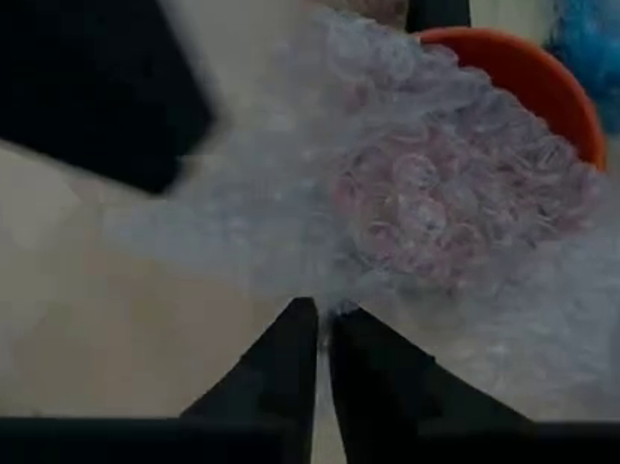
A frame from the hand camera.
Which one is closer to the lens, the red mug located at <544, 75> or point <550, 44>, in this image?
red mug located at <544, 75>

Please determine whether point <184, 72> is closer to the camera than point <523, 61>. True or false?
true

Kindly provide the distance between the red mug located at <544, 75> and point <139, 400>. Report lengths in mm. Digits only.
242

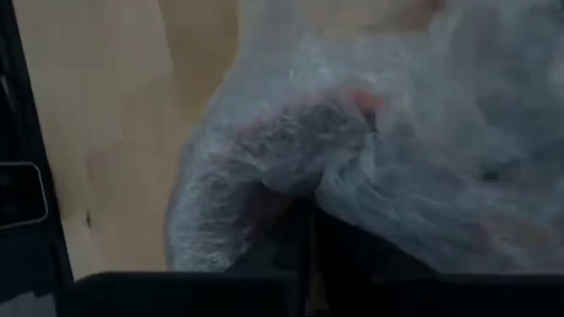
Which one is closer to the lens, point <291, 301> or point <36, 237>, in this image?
point <291, 301>

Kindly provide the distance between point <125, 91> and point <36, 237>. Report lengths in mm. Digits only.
130

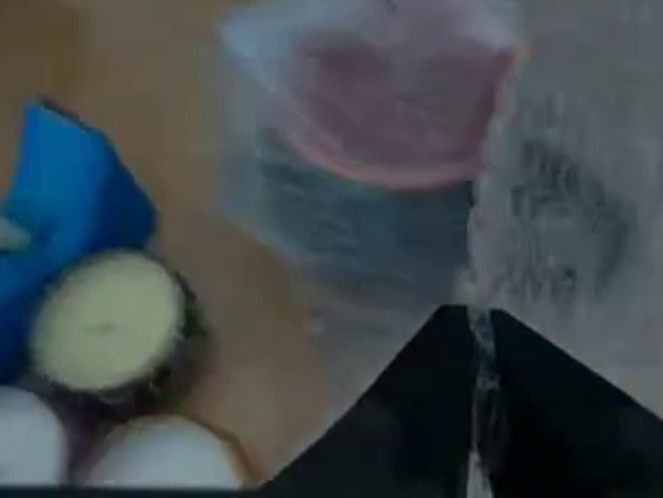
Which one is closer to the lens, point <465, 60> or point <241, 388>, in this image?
point <465, 60>

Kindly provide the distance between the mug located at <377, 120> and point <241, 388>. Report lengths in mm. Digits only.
134

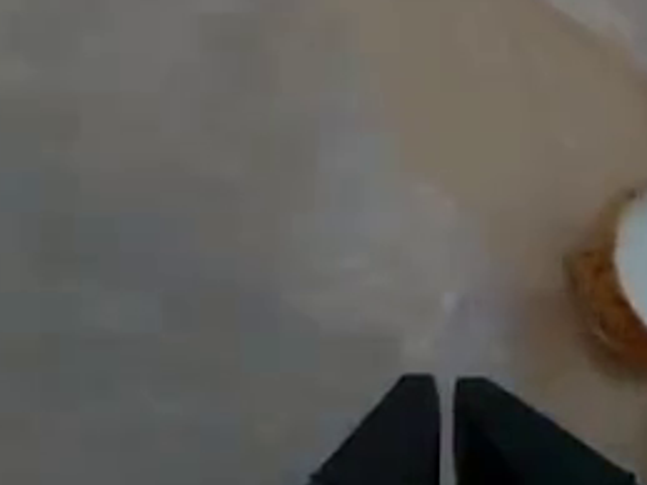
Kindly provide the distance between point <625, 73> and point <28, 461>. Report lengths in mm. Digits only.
242

